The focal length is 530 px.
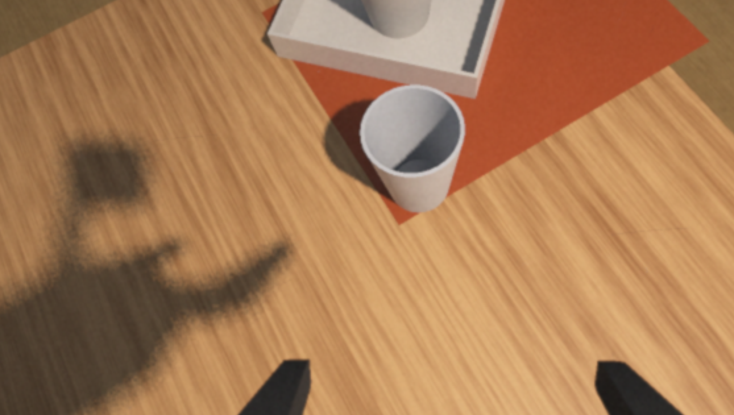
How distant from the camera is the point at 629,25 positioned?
52.7 centimetres

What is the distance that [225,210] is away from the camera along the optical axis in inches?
20.28

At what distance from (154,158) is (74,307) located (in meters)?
0.16

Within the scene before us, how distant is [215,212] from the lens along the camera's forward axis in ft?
1.69

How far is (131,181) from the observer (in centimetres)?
54.2

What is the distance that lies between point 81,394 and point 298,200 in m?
0.25

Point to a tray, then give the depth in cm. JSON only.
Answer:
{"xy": [444, 33], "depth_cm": 55.1}

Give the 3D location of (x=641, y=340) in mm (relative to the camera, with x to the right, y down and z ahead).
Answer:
(227, 110, 414)

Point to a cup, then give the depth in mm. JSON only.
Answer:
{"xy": [414, 144], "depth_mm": 479}

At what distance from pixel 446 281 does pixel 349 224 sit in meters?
0.10

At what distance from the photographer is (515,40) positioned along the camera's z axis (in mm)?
540

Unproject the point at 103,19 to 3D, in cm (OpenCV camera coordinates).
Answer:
(-29.0, -20.7, 62.6)

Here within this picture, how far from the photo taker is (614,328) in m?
0.42

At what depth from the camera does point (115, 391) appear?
46.4 centimetres

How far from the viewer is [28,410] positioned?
0.47m
